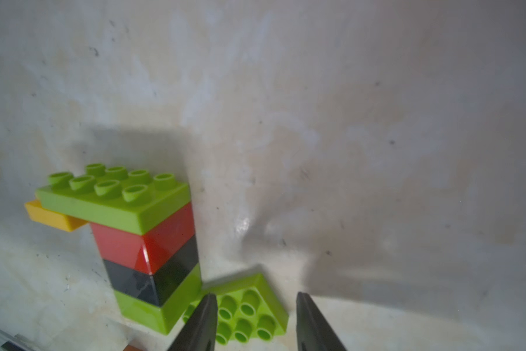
(1) Pushed sideways the long way to the frame's border, which border does the yellow brick at pixel (55, 220) hit, left or right?
Solution: right
(2) From the camera's view, which side of the long lime brick at pixel (252, 313) faces away from the yellow brick at pixel (55, 220), right or left, so a sideways reach there won't hit the yellow brick at pixel (55, 220)?
Solution: right
(3) If the items were numbered upward starting from the bottom of the picture, which of the long lime brick at pixel (252, 313) or the green brick at pixel (124, 200) gets the larger number?
Solution: the green brick
(4) Would pulling the green brick at pixel (124, 200) toward the long lime brick at pixel (252, 313) mean dragging it to the right in the image?
Solution: yes
